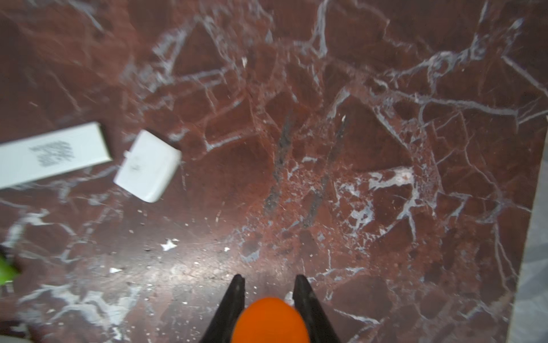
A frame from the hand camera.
Find out if point (238, 220) is farther than 3.3 inches from the camera
Options: No | Yes
Answer: Yes
How much distance lies between point (362, 61) and point (133, 137), point to point?
Options: 8 inches | 6 inches
Answer: 8 inches
Guess how far point (362, 61) is from the lens.
Options: 7 inches | 5 inches
Answer: 7 inches
I want to know how far point (219, 14) is from the camera.
Options: 6 inches | 13 inches | 3 inches | 1 inch
Answer: 6 inches
